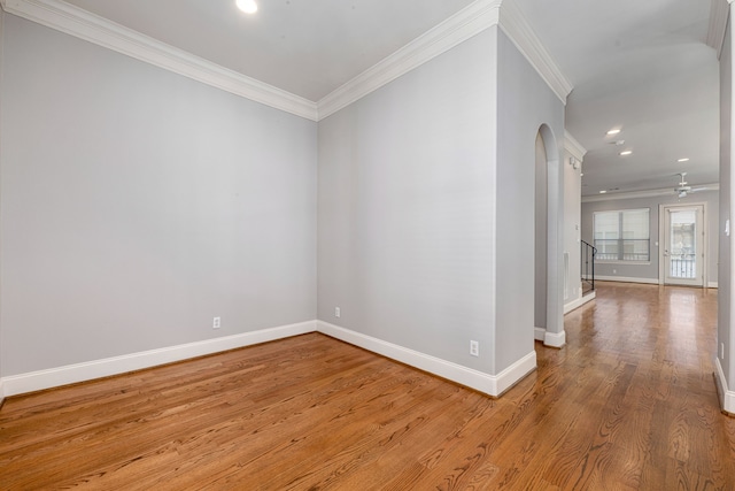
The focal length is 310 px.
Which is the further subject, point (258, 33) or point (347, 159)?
point (347, 159)

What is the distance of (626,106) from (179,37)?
16.4 ft

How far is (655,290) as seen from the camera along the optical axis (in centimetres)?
805

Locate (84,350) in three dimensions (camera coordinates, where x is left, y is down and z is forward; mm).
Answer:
(2246, 829, 2498)

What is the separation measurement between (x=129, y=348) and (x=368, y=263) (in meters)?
2.26

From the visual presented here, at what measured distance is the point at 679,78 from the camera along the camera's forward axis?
3295 mm

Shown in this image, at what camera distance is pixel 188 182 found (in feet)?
9.86

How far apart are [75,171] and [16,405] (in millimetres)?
1690

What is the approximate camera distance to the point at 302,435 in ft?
6.10

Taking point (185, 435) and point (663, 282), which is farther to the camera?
point (663, 282)

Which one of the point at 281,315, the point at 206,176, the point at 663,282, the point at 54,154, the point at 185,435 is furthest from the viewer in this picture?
the point at 663,282

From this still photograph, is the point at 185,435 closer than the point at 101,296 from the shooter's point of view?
Yes

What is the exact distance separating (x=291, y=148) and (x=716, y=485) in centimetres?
414

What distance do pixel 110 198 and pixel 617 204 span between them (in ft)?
40.8

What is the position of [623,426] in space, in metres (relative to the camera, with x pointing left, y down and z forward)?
(-1.61, 1.13, 1.98)

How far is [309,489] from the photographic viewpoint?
4.74 ft

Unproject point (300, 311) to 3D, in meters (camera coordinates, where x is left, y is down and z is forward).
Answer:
(0.83, 0.81, 3.89)

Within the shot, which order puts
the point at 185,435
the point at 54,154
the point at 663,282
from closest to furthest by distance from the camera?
the point at 185,435, the point at 54,154, the point at 663,282

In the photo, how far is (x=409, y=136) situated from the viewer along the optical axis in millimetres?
2914

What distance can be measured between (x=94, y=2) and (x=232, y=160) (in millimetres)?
1457

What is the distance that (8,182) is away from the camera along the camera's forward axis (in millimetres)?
2219

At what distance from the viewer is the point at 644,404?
2.25 meters

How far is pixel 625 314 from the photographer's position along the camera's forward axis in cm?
521
